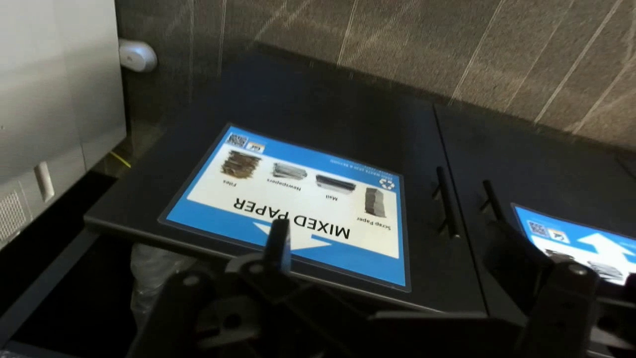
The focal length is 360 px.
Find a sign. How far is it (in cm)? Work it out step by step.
Position in the image: (266, 179)
Endpoints: (196, 174), (405, 234)
Size in the image = √((405 − 196)² + (234 − 174)²) = 217 px
Physical size ≈ 28.8 cm
Depth = focal length × physical size / size in the image = 360 × 28.8 / 217 = 47.8 cm
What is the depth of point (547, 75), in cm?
88.3
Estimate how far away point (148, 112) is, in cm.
111.9
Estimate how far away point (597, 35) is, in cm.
81.7
